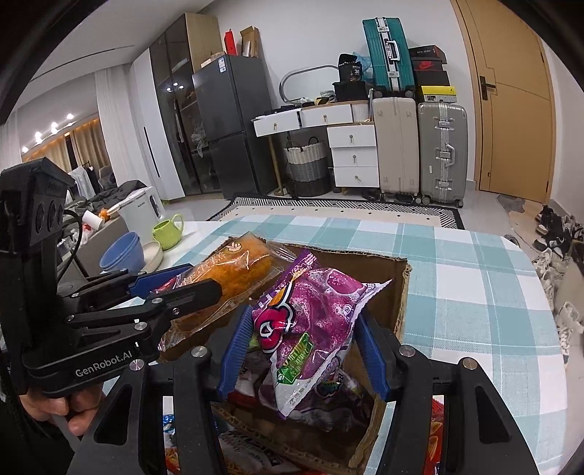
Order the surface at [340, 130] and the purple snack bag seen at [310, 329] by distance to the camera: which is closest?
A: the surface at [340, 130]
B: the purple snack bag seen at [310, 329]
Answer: B
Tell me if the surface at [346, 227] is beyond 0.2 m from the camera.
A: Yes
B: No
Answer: A
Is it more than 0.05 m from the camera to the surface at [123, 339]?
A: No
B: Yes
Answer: B
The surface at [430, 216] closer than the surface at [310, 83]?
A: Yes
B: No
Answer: A
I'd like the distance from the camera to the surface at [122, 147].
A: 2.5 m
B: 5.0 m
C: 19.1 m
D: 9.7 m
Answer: A
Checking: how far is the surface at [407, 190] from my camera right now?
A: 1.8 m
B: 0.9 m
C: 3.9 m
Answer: A
